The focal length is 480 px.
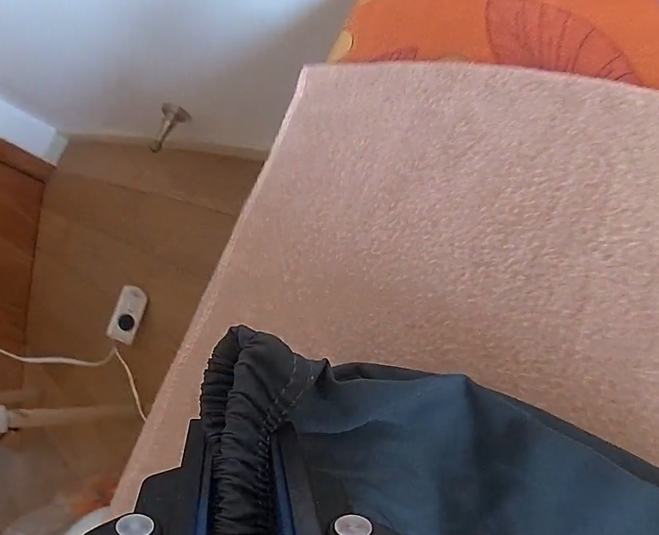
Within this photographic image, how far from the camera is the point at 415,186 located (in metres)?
0.191

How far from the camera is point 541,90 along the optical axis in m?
0.174

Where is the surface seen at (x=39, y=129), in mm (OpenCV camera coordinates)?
(-735, -381, 1065)

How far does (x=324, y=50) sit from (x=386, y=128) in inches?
9.12

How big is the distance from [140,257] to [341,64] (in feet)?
1.988

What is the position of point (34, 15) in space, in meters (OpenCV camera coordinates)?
(-0.355, -0.337, 0.474)

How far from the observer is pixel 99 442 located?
2.253ft

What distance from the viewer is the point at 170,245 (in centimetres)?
72.2

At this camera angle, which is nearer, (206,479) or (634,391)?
(206,479)

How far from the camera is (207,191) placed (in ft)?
2.361

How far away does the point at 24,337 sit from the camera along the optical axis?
99.9cm

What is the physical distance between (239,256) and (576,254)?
15.1 cm

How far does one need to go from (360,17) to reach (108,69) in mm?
491

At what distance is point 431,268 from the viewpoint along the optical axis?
0.577 feet

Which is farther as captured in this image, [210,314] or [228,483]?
[210,314]

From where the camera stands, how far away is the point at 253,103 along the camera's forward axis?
555 millimetres

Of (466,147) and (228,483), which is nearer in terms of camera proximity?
(228,483)

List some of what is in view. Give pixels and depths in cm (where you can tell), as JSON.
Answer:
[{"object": "gathered elastic waistband", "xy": [243, 469], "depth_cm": 10.1}, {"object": "peach blanket", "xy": [541, 266], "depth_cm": 15.5}, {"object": "white cable", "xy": [71, 361]}, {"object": "dark blue-grey pants", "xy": [580, 509], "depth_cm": 12.1}, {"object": "orange patterned pillow", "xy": [620, 23]}]
